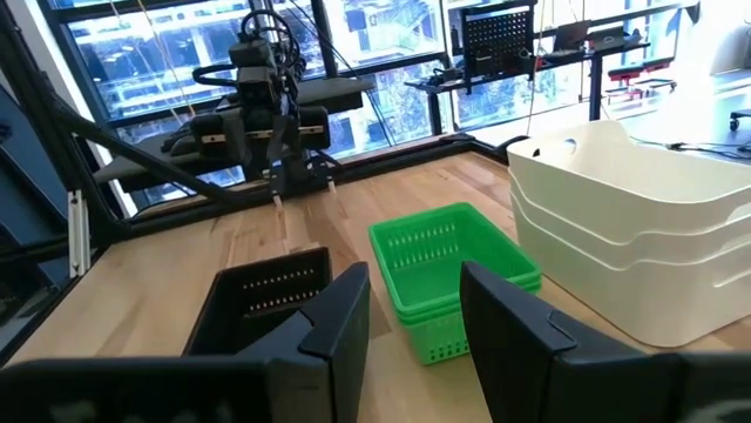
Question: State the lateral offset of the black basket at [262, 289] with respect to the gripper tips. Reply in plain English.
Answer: Best guess: 138 millimeters left.

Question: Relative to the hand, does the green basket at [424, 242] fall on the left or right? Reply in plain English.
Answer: Right, judging by the image.

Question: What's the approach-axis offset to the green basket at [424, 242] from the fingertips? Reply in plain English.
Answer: Roughly 307 millimeters ahead of the tips.

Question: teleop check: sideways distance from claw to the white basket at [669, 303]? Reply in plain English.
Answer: 192 millimeters right, approximately.

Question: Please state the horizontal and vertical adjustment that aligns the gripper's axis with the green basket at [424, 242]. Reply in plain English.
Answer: Move the gripper 38 millimeters right and 132 millimeters down.

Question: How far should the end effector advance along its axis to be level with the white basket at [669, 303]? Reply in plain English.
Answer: Looks like 132 millimeters.

